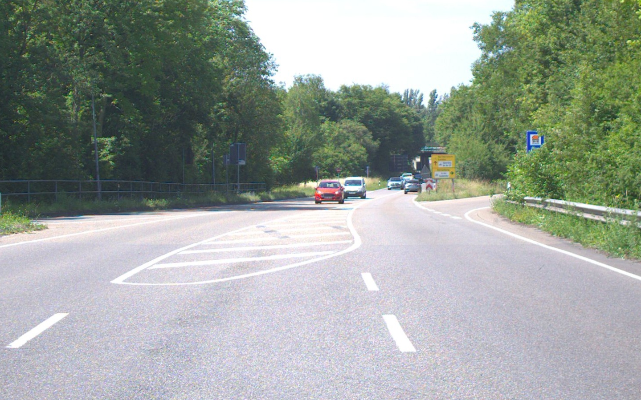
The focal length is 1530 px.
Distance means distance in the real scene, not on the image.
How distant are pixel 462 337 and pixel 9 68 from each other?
169 feet

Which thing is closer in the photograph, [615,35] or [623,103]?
[623,103]

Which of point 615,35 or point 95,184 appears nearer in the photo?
point 615,35

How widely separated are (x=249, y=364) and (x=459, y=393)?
2083 millimetres

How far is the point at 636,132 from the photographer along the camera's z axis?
35363mm

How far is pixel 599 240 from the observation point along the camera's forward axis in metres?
29.3

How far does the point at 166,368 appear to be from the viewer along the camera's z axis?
36.8 feet

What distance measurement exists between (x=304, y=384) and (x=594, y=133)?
3083cm

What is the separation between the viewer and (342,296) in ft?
57.2

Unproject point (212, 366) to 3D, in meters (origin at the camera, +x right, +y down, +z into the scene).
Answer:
(-0.81, 1.23, 11.37)

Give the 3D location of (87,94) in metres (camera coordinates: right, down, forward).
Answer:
(-9.60, -4.36, 62.78)

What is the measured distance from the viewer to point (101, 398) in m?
9.67

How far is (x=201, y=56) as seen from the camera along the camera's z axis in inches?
3080

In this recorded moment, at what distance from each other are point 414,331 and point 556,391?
361 centimetres

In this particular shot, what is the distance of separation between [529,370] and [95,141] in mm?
56840

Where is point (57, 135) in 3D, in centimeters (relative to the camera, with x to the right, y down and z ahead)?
(-1068, -258, 6171)

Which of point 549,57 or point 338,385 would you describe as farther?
point 549,57

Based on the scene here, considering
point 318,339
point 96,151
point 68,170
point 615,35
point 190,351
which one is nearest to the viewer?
point 190,351

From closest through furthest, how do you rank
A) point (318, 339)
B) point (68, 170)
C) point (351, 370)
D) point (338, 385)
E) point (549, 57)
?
point (338, 385)
point (351, 370)
point (318, 339)
point (549, 57)
point (68, 170)

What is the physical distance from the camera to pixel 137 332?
13.5 meters

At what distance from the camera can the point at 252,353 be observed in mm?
12098

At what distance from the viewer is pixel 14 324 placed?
13996mm

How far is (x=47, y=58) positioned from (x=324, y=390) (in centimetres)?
5532
